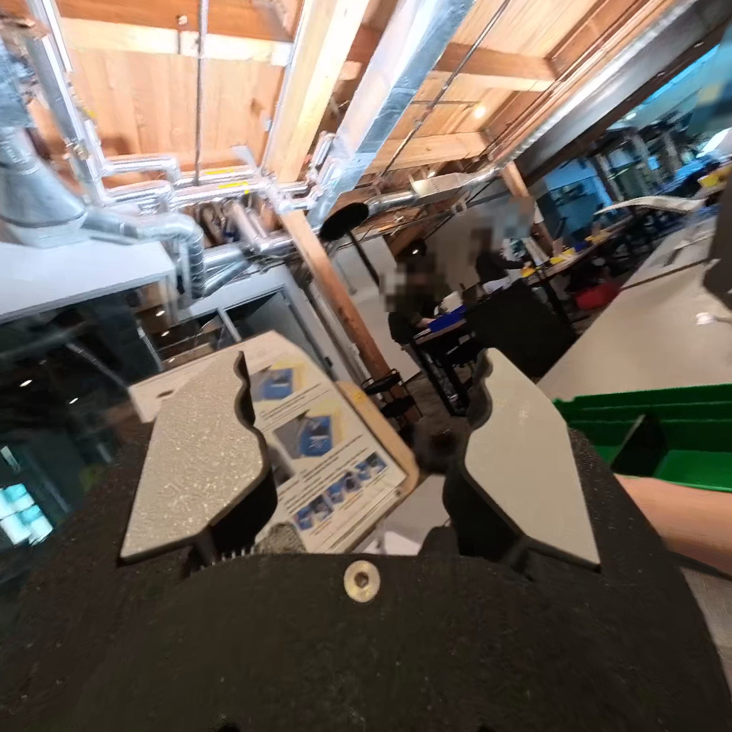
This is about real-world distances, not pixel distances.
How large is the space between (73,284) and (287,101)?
7.024 ft

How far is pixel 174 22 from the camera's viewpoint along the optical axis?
5.736 ft

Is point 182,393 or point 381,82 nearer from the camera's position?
point 182,393

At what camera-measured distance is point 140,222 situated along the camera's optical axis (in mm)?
2340

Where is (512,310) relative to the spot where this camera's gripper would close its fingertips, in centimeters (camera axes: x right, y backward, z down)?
(75.0, -142.5, -27.5)

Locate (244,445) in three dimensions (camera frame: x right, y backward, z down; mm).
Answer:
(-31, -78, 20)

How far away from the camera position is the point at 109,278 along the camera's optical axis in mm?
2353

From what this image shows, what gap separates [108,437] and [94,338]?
5.159ft

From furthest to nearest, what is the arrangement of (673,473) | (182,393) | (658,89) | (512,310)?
(658,89), (512,310), (673,473), (182,393)

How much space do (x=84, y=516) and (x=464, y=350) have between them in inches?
131.57

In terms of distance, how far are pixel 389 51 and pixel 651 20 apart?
394.4 centimetres

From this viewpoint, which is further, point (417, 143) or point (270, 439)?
point (417, 143)

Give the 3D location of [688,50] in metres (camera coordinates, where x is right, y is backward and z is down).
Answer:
(4.033, -3.842, -3.952)

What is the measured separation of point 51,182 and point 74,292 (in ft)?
2.361

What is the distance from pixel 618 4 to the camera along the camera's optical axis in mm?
3861

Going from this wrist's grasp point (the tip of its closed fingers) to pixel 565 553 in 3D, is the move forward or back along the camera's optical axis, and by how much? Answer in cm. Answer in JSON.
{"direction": "back", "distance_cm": 8.6}

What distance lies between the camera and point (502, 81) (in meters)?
3.832

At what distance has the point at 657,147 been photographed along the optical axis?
15.493 ft

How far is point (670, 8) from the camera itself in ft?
11.320

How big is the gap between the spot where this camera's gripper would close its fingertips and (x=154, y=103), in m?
3.364

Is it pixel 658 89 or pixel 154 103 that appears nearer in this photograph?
pixel 154 103

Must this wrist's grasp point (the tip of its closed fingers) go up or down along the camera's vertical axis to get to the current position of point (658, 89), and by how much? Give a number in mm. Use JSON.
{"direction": "up", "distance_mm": 3849}

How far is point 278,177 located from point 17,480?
599.1 centimetres

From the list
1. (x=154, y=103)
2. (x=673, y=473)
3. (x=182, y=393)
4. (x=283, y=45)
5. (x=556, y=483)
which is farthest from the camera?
(x=154, y=103)

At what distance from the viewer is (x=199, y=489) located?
67 mm

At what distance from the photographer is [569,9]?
3798mm

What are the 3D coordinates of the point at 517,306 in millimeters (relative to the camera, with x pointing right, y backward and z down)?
(779, -1578, -305)
